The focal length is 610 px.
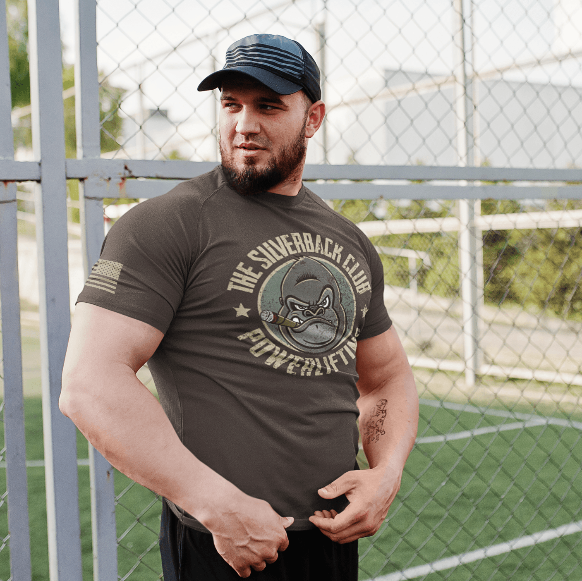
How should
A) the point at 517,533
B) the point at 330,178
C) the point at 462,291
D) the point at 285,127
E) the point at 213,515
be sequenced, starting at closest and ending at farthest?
the point at 213,515 < the point at 285,127 < the point at 330,178 < the point at 517,533 < the point at 462,291

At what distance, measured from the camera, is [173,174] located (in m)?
1.83

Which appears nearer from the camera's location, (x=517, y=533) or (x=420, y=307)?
(x=517, y=533)

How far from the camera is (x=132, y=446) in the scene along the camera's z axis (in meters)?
1.22

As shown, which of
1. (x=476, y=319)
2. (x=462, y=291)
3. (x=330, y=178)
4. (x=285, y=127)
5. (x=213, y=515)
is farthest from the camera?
(x=476, y=319)

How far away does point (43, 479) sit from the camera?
471 centimetres

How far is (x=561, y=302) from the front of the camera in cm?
924

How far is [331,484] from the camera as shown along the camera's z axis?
4.86 feet

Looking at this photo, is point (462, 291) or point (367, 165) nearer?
point (367, 165)

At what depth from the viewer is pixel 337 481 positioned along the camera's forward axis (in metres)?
1.49

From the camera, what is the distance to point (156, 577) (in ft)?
10.4

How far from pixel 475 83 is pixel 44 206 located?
5042 mm

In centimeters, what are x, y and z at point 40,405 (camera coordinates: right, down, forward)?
(-280, 129, 679)

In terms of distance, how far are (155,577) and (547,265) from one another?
7679 millimetres

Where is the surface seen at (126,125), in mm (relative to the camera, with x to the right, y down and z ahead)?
(-6073, -6104, 22387)

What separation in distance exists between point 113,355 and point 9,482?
2.44 ft

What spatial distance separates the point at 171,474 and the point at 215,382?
233 millimetres

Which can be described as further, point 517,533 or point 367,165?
point 517,533

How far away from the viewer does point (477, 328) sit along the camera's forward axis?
6802 mm

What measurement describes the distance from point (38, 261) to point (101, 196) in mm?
263

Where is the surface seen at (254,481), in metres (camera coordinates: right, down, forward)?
(-0.08, 0.44, 1.39)

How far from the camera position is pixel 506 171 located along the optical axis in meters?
2.42

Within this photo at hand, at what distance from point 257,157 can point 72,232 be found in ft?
40.5
